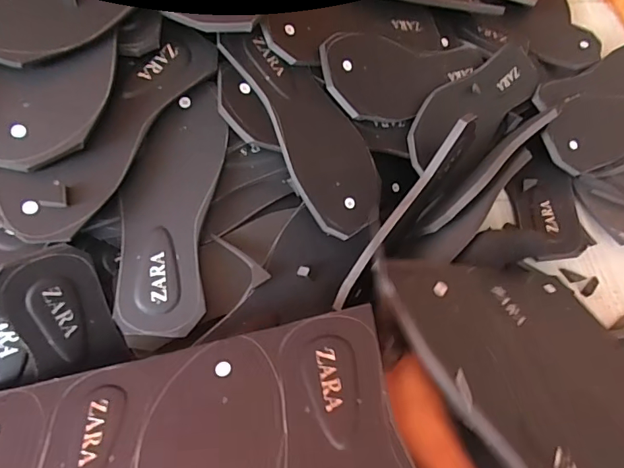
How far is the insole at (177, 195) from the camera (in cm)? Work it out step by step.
Opposite edges: (201, 84), (167, 338)
Real size ≈ 24.7 cm
Apparent size = √((201 - 167)² + (338 - 84)²) = 256 px
Focal length ≈ 450 px
Depth = focal length × real size / apparent size = 450 × 24.7 / 256 = 43.4 cm
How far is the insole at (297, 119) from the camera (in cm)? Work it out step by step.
Opposite edges: (256, 34), (364, 229)
Real size ≈ 23.5 cm
Apparent size = √((364 - 256)² + (229 - 34)²) = 223 px
Depth = focal length × real size / apparent size = 450 × 23.5 / 223 = 47.4 cm
